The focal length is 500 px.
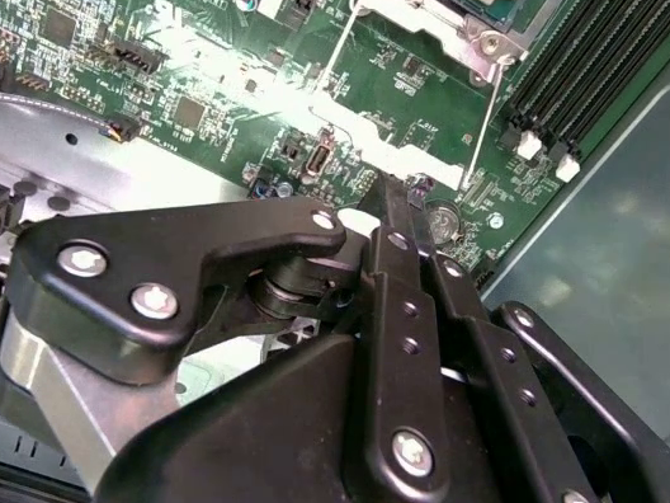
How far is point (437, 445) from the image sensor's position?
0.215ft

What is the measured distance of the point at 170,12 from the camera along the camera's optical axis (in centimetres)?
19.7

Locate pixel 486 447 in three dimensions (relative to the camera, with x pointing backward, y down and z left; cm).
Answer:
(-8.0, 3.1, -2.4)

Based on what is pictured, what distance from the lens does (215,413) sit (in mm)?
63

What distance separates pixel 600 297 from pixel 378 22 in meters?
0.135

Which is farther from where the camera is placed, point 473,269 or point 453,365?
point 473,269

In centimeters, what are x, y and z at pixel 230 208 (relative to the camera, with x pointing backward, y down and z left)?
(-10.1, -0.9, 2.1)

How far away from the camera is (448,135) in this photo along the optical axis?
0.713 ft

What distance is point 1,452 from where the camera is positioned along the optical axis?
21.8 cm

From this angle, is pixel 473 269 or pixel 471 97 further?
pixel 473 269

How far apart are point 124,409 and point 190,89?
17.4 cm

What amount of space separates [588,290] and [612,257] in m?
0.015

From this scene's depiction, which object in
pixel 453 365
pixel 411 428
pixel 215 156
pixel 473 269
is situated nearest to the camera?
pixel 411 428

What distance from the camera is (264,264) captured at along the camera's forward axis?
0.110 m

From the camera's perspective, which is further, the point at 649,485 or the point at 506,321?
the point at 506,321

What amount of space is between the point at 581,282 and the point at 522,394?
12.8 centimetres

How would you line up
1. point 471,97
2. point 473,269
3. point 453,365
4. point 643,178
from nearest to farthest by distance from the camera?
1. point 453,365
2. point 643,178
3. point 471,97
4. point 473,269

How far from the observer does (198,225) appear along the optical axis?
0.300ft

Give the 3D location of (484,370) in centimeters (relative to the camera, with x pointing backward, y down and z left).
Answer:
(-8.9, 2.1, -2.7)

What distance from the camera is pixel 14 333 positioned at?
0.236 ft

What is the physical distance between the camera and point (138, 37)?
0.203 meters

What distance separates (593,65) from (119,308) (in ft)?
0.660

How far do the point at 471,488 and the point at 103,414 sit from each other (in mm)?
51
